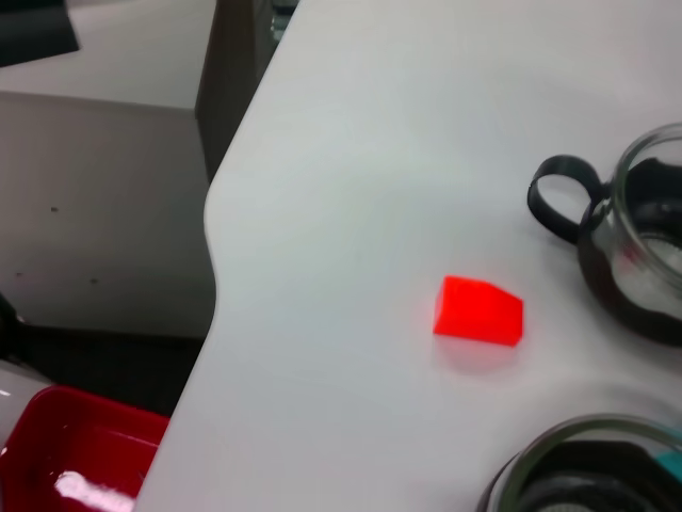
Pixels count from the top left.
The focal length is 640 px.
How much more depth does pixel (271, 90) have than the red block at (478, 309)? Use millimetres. The gap is 65 millimetres.
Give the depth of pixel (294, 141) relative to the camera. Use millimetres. Close to 282 millimetres.
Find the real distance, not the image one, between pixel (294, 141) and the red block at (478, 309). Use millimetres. roughly 111 millimetres
